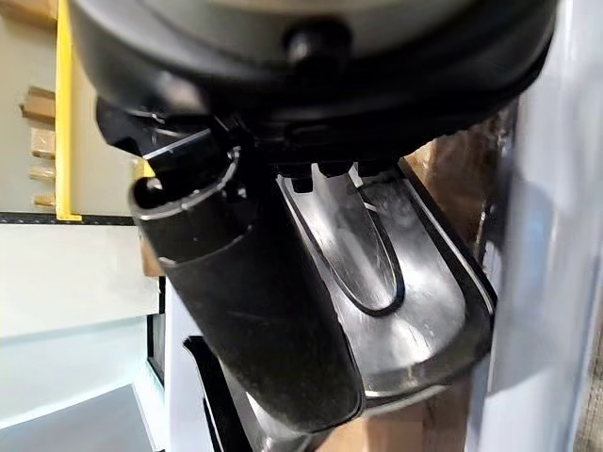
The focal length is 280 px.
### need distance the point at <271, 391> to the point at <152, 185>
Report lengths in centimeters.
6.7 centimetres

### need distance the point at <276, 413> to the point at <450, 26>
Report lengths in centimeters.
10.7 centimetres

### need distance the point at <298, 326> to the point at <342, 404>
Report lengths in centimeters.
4.0 centimetres

